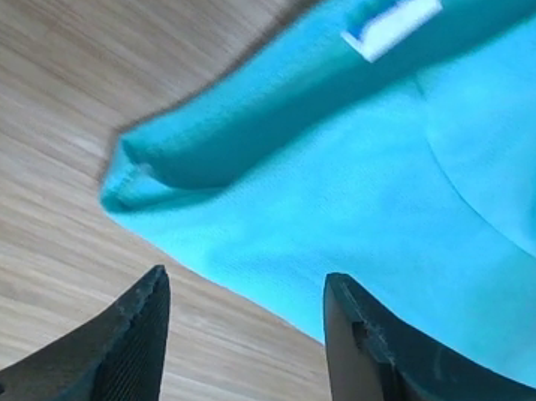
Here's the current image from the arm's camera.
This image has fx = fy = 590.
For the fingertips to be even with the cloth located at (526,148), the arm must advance seventy-eight millimetres.
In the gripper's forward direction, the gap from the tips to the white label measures sixty-five millimetres.
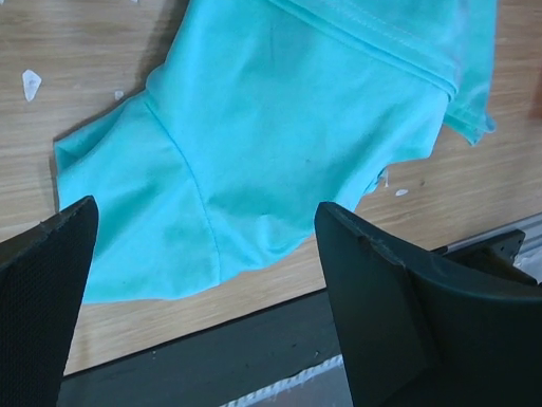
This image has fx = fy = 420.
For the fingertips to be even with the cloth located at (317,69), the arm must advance one hundred fourteen millimetres.
